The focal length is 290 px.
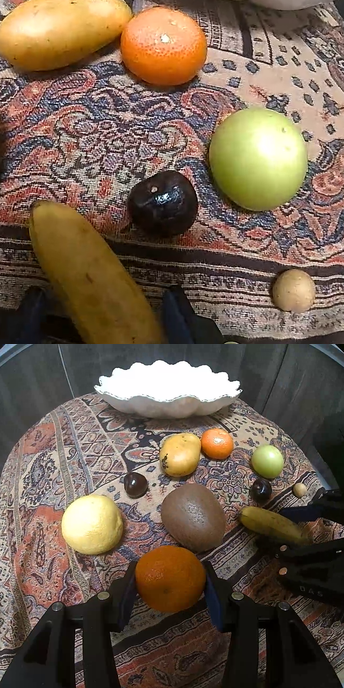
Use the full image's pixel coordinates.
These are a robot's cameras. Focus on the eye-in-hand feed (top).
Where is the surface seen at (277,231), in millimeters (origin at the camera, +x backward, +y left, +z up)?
(-160, -62, -31)

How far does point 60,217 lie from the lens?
4.23 inches

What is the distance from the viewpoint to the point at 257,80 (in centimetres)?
18.8

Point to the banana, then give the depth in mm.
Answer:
[99, 298], 97 mm

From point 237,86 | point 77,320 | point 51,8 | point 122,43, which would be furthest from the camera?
point 237,86

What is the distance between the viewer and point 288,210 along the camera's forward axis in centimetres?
16.6

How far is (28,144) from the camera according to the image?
0.14 meters

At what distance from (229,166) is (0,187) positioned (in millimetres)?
109

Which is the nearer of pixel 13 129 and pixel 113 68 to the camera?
pixel 13 129

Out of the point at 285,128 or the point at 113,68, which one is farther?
the point at 113,68

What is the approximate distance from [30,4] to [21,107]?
58mm

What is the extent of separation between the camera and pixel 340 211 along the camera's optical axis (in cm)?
17.9

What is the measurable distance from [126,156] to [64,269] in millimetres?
67

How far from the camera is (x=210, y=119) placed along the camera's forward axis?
16.8 cm

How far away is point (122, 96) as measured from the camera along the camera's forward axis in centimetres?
15.7

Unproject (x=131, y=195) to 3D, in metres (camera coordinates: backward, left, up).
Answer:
(-0.128, 0.018, -0.010)

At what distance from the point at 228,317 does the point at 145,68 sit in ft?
0.44

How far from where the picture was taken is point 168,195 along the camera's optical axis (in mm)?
124
